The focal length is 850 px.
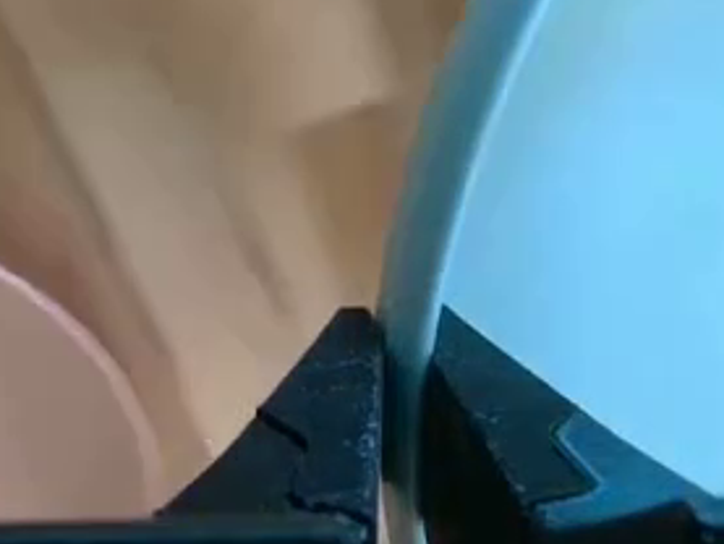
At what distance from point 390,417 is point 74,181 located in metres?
0.164

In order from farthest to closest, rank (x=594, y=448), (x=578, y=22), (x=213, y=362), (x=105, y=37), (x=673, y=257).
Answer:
1. (x=213, y=362)
2. (x=105, y=37)
3. (x=673, y=257)
4. (x=578, y=22)
5. (x=594, y=448)

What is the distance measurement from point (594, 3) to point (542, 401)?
0.052 meters

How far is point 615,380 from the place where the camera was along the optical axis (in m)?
0.139

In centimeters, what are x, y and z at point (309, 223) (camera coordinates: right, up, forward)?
(-1.6, 1.5, 26.1)

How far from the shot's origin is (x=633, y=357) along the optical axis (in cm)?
14.0

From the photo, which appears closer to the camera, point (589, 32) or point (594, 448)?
point (594, 448)

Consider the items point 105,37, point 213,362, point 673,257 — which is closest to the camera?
point 673,257

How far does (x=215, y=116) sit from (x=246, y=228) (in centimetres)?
3.7

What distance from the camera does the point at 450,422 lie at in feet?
0.265

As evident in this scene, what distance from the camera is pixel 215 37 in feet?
0.741

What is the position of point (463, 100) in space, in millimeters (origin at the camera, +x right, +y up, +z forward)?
(11, 18, 90)

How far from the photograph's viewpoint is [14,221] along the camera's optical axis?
8.99 inches

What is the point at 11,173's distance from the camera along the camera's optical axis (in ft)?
0.730

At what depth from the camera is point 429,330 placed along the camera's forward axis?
9.2 centimetres

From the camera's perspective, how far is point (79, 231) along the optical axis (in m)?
0.236

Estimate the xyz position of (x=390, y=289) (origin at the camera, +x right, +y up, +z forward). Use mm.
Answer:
(3, -2, 95)

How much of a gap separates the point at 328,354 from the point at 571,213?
46 mm

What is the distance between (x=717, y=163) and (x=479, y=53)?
6.3cm

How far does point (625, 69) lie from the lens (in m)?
0.113

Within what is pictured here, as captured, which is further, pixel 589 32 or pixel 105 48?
pixel 105 48

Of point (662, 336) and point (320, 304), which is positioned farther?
point (320, 304)

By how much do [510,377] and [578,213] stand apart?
4.2 cm
